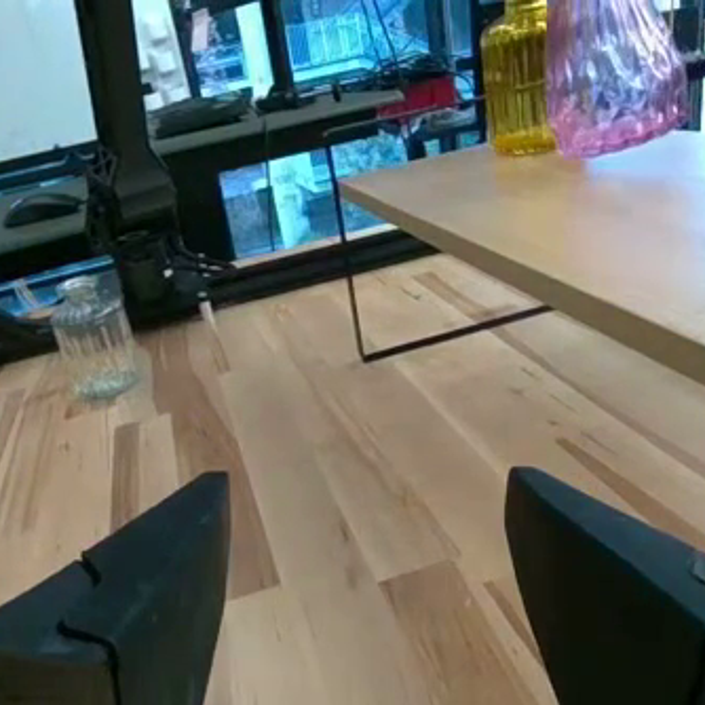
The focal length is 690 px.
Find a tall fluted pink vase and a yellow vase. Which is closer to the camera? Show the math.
Tall fluted pink vase: pixel (615, 62), depth: about 33.5 cm
Yellow vase: pixel (516, 34), depth: about 41.6 cm
Compare the depths: 33.5 < 41.6
Closer: tall fluted pink vase
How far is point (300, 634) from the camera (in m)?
0.311
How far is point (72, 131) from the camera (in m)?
2.996
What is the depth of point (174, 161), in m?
1.074
